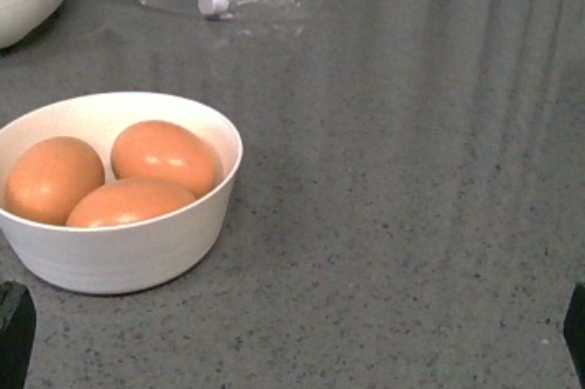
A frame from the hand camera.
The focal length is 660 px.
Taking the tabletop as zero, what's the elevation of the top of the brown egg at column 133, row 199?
about 0.043m
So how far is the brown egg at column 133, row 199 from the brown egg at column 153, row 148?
about 0.045m
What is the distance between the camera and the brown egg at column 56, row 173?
about 0.285m
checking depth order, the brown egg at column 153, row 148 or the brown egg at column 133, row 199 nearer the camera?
the brown egg at column 133, row 199
